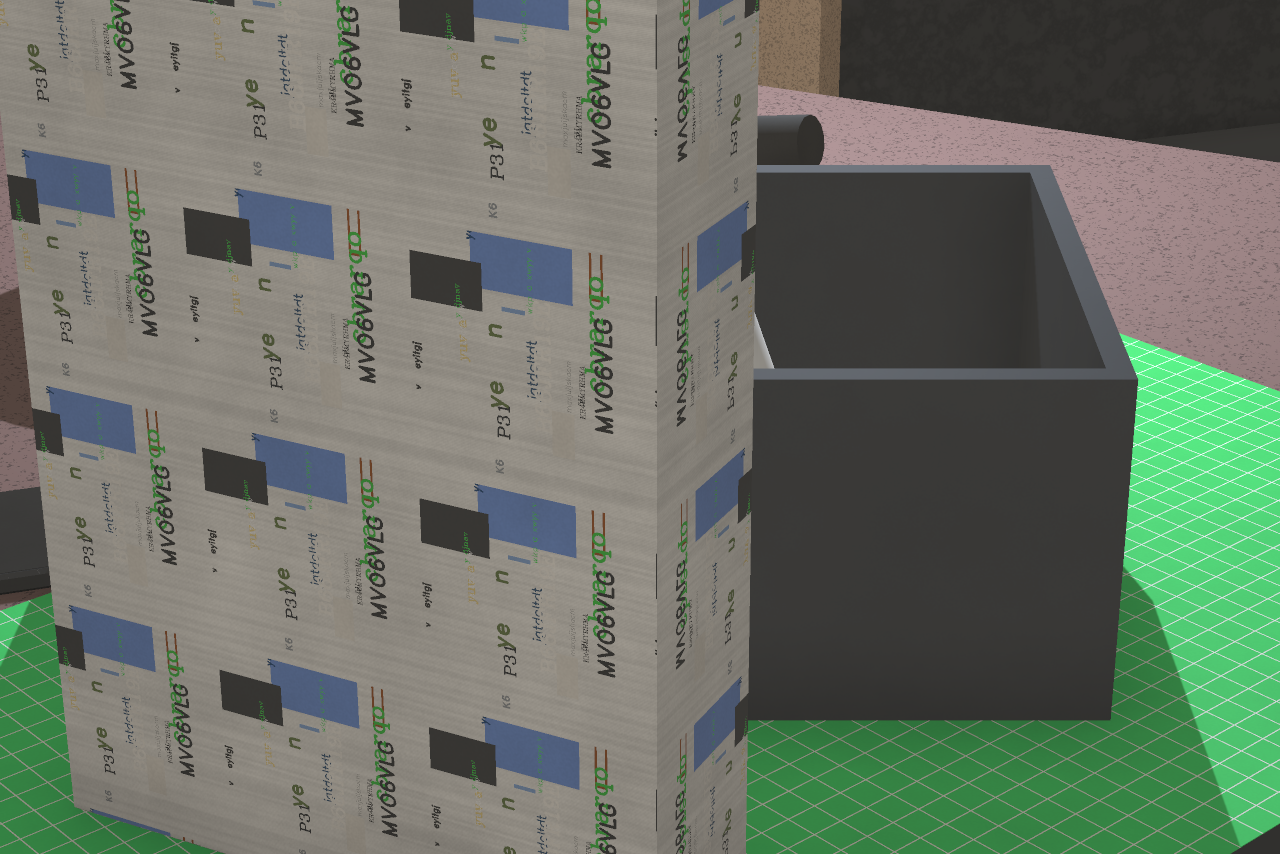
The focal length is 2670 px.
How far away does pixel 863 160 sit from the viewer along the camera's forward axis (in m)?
1.37

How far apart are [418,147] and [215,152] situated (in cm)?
6.3

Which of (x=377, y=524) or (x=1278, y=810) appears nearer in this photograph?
(x=377, y=524)

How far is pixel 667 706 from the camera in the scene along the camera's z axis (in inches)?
27.64

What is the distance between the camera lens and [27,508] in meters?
0.99

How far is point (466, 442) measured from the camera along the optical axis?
2.271 feet

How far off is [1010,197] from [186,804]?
0.39 metres

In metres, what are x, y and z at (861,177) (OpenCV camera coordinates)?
(0.082, -0.092, 0.988)

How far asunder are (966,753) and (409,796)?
0.19 meters

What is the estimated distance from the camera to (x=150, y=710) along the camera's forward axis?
0.79 metres

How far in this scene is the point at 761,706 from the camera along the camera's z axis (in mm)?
861

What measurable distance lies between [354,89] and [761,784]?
0.28 meters

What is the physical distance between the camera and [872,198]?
39.02 inches

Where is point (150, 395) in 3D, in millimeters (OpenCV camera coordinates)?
(-135, -9, 738)

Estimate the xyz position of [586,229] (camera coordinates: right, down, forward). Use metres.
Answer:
(-0.013, -0.048, 0.650)

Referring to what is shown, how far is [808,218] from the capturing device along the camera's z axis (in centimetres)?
99.5

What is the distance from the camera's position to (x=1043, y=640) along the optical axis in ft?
2.79

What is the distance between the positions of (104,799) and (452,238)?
241 mm

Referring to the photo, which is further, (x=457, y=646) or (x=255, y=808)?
(x=255, y=808)

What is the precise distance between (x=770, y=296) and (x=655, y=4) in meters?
0.40

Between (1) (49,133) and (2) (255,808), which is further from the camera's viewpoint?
(2) (255,808)
